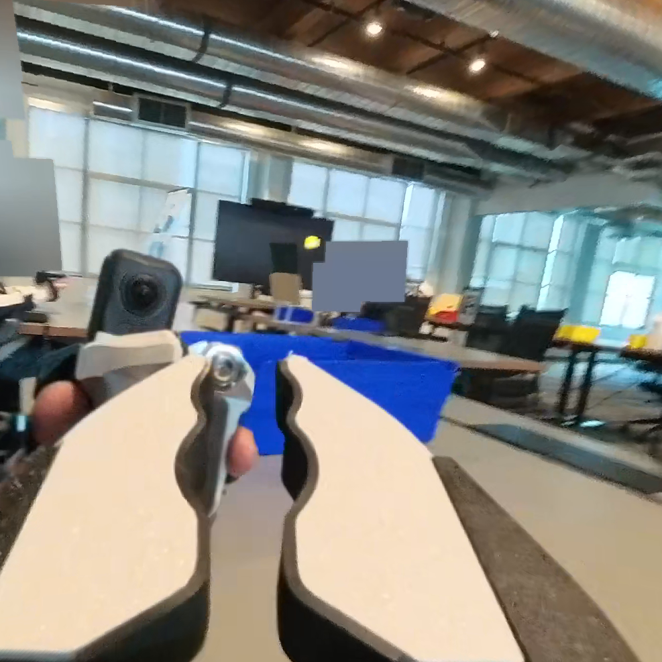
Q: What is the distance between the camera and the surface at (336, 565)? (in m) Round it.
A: 0.07 metres
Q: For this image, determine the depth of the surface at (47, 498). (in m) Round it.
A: 0.07 metres
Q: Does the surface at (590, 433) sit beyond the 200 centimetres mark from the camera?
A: yes
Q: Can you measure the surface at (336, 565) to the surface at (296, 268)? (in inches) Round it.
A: 161 inches
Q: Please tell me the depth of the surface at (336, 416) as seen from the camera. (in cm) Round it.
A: 10 centimetres
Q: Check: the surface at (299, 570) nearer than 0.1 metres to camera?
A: yes
